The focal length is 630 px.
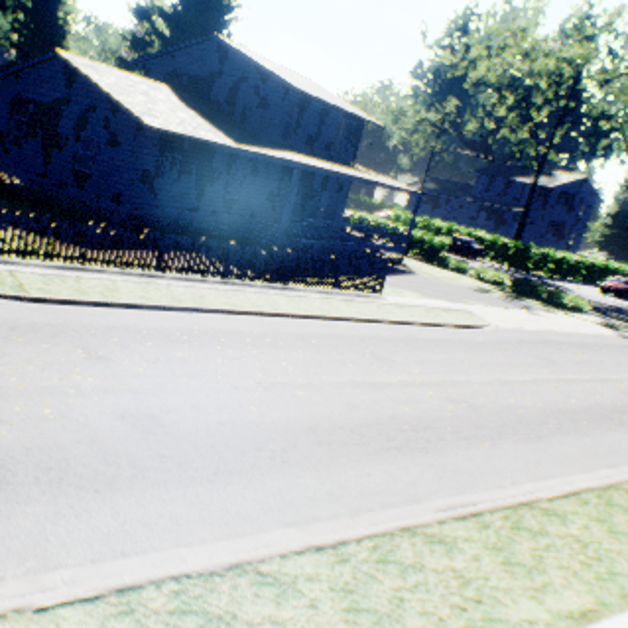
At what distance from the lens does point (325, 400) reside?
12.3 meters

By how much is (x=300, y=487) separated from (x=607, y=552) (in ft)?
14.0

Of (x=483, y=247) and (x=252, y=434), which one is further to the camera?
(x=483, y=247)

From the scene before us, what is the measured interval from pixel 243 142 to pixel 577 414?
1990cm

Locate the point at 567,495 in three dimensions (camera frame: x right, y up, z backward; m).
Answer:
(3.95, -2.87, -11.02)

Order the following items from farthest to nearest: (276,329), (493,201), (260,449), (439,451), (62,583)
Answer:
(493,201) > (276,329) > (439,451) > (260,449) > (62,583)

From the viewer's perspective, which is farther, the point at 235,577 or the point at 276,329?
the point at 276,329

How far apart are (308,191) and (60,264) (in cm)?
2329

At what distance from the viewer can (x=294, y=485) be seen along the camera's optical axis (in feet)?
28.8

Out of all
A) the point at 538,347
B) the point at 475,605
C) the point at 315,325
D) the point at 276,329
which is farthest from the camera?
the point at 538,347

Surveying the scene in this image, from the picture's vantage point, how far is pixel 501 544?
8717 millimetres

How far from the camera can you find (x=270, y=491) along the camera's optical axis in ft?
27.6

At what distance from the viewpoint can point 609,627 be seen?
767 centimetres

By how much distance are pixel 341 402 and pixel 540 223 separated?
71.5 m

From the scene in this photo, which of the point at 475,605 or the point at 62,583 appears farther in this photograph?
the point at 475,605

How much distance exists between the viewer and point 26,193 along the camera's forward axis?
28.0 m

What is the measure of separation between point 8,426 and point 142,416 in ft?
6.69

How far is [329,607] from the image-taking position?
6396mm

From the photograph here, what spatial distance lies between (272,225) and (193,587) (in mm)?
27645

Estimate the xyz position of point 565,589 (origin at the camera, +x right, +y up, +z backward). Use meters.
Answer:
(2.87, -3.22, -8.14)

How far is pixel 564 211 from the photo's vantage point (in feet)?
264

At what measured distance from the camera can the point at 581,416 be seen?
16388mm

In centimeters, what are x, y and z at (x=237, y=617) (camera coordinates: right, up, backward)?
(-74, -275, -583)
